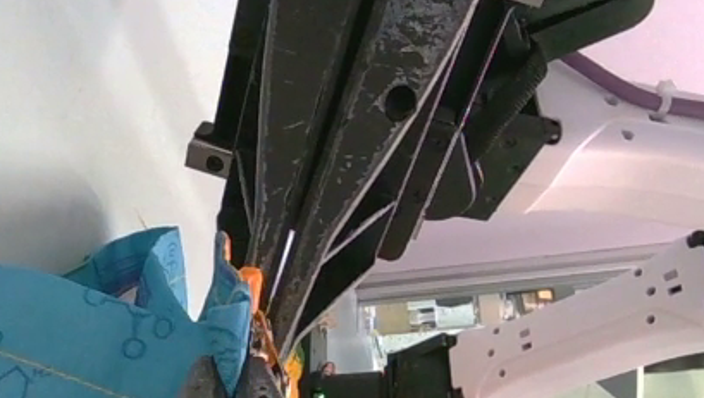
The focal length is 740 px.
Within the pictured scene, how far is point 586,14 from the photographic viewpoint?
0.288m

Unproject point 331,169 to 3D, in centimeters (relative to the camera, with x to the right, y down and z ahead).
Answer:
(-0.6, -0.7, 18.4)

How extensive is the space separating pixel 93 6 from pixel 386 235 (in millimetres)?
186

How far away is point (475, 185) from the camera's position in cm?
33.9

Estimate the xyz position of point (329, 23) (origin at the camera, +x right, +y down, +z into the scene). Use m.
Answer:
(-0.006, -0.043, 0.188)

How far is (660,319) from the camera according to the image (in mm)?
492

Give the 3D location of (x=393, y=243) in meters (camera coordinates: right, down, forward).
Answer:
(0.012, 0.015, 0.239)

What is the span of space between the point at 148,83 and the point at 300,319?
0.742 feet

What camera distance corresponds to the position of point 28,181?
9.89 inches

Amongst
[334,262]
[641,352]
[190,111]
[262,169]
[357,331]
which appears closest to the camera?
[262,169]

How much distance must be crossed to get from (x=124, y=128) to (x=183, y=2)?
0.144m

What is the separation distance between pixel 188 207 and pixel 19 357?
0.877ft

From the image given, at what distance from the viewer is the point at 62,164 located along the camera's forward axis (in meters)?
0.278

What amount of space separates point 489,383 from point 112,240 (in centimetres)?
34.2

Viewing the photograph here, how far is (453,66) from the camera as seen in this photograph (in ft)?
0.734

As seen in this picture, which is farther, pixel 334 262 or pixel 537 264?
pixel 537 264

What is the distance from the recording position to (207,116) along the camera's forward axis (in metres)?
0.475

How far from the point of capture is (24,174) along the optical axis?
0.250 metres

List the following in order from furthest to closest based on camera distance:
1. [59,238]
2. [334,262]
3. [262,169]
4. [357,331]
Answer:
[357,331]
[59,238]
[334,262]
[262,169]

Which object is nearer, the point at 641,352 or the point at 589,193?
the point at 589,193

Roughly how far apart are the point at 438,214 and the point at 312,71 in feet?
0.508

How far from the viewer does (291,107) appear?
18.7cm

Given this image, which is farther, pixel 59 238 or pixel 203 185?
pixel 203 185
